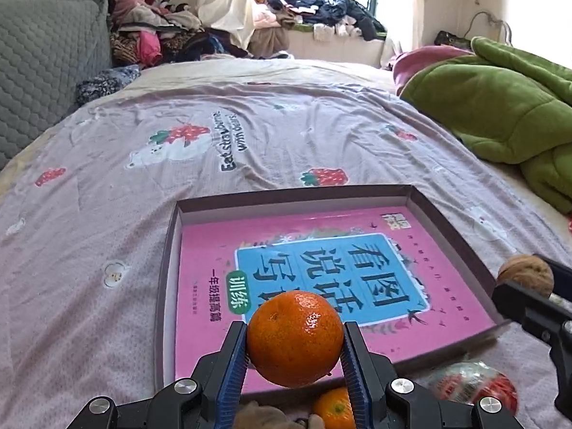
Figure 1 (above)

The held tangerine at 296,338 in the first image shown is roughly 3.9 centimetres across.
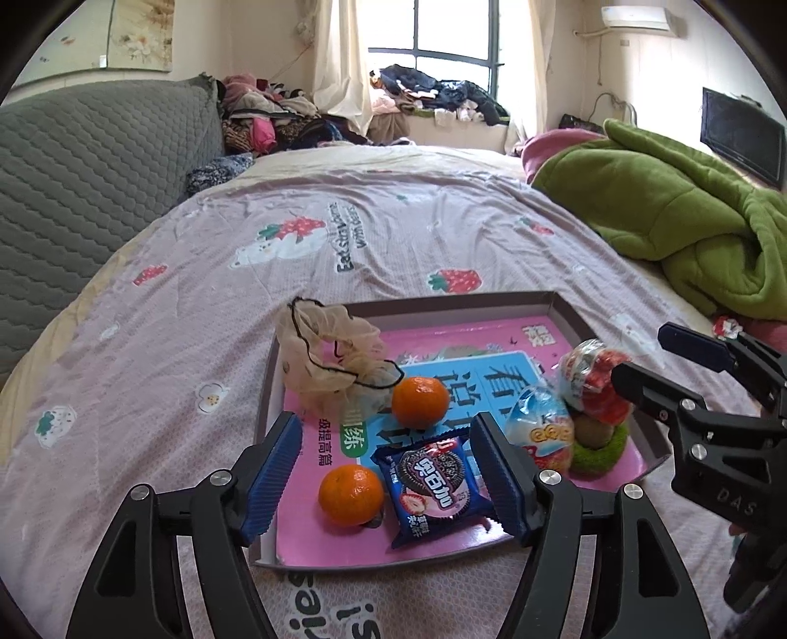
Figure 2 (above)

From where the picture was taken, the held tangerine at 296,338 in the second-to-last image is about 10.3 centimetres away.
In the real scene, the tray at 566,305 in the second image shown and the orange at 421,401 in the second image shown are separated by 21.4 centimetres, point to point.
